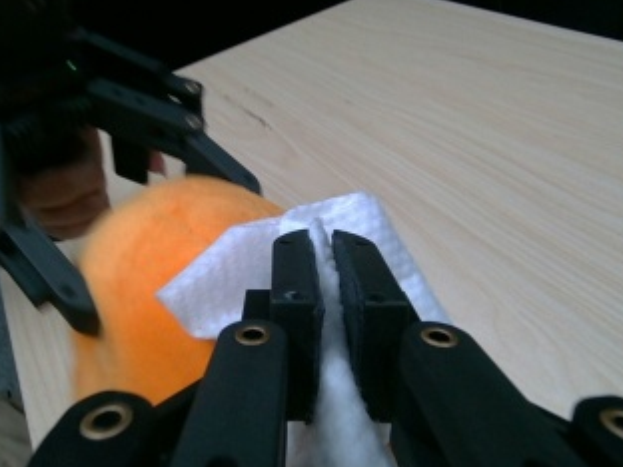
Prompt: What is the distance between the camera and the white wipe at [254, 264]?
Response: approximately 110mm

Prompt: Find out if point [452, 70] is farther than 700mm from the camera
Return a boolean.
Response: false

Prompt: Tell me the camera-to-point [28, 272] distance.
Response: approximately 126mm

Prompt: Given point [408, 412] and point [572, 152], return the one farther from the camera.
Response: point [572, 152]

